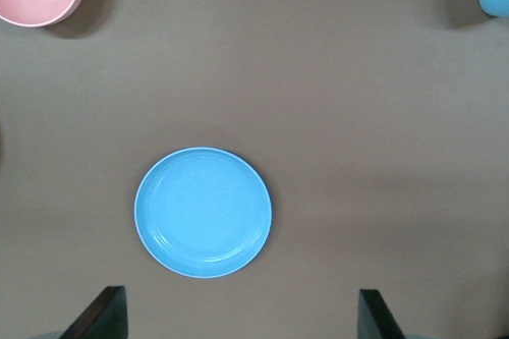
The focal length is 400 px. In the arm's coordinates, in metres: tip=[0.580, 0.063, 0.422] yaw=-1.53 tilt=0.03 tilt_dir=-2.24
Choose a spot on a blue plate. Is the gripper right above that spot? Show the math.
Blue plate: pixel (204, 211)
Spot straight below the gripper: (254, 156)
Offset right in the image ≈ -0.077 m
Offset up in the image ≈ -0.082 m
Image right, in the arm's axes = (cos(yaw), sin(yaw)) = (cos(-1.53), sin(-1.53)) = (0.041, -0.999)
Image up, in the arm's axes = (-sin(yaw), cos(yaw)) = (0.999, 0.041)
Move = offset right × image right + offset up × image up = -0.077 × (0.041, -0.999) + (-0.082) × (0.999, 0.041) = (-0.085, 0.074) m
Goal = tip + move = (0.580, 0.063) + (-0.085, 0.074) = (0.495, 0.137) m
Length of the move = √((-0.085)² + 0.074²) = 0.113 m
Lined up (within 0.02 m)? 0.113 ≥ 0.02, so no
